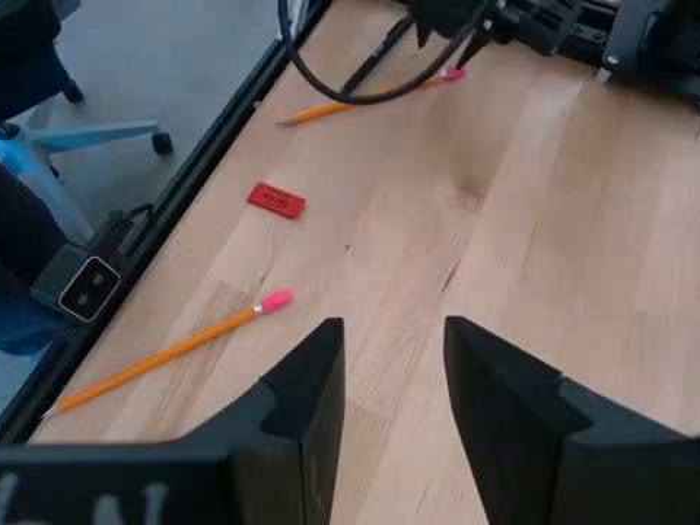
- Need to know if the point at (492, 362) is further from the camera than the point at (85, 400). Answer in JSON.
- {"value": false}
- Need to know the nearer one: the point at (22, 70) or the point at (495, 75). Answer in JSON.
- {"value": "point at (495, 75)"}
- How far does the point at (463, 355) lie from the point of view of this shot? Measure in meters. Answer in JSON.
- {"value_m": 0.097}
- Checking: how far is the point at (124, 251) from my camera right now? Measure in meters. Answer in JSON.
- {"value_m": 0.398}
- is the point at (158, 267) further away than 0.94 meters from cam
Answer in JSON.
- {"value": false}
